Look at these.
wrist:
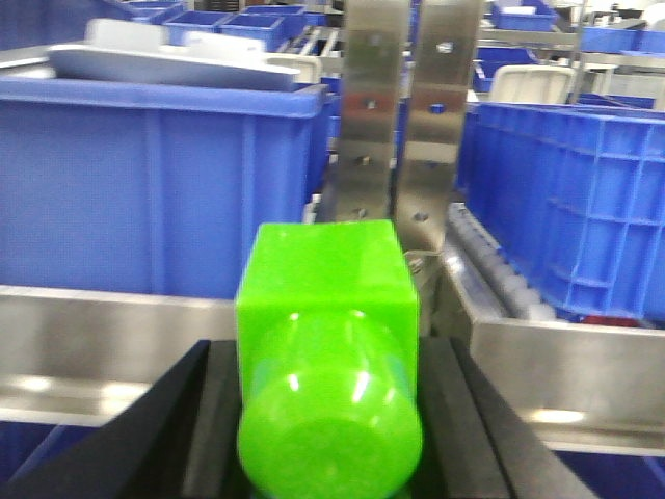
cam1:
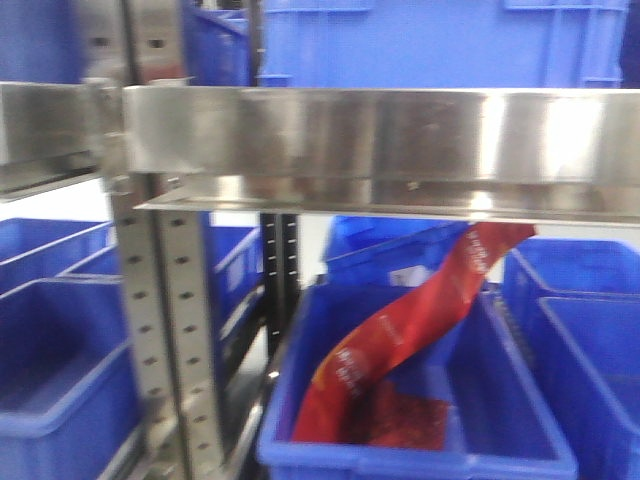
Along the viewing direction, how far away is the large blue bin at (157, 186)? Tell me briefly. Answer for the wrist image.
Close to 35.3 cm.
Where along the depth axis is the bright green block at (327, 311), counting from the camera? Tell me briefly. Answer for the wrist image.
It's about 8.9 cm away.
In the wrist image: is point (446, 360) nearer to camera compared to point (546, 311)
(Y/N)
Y
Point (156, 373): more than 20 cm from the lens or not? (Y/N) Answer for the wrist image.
Y
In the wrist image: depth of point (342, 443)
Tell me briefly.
Approximately 7.8 cm.
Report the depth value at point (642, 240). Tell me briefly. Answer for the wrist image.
It's about 40.1 cm away.
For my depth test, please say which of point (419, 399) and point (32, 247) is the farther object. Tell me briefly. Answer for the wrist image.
Point (32, 247) is deeper.
